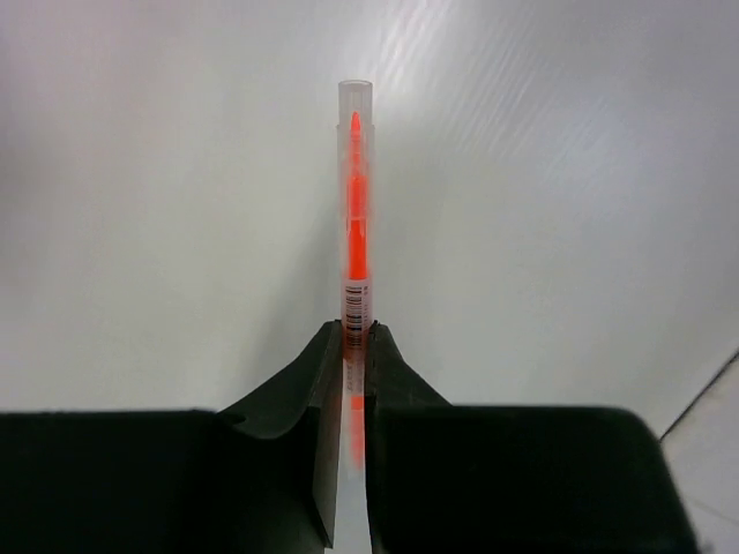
[request] Pixel <141, 279> is it farther from camera than pixel <271, 66>? True or false?
[reply] True
[request] From pixel <61, 125>, how far is pixel <84, 105> (inches)?
[reply] 0.7
[request] Say how far pixel <231, 224> is from pixel <519, 194>. (Unit: inches)
[reply] 6.3
[request] what depth is pixel <251, 297> at
(Unit: inches)
[reply] 10.6
[request] What depth would a depth sensor at the camera report for pixel <231, 224> (inches)?
[reply] 10.1
[request] Tell me if pixel <519, 194> is nearer to the camera than 5 inches. True or false?
[reply] False
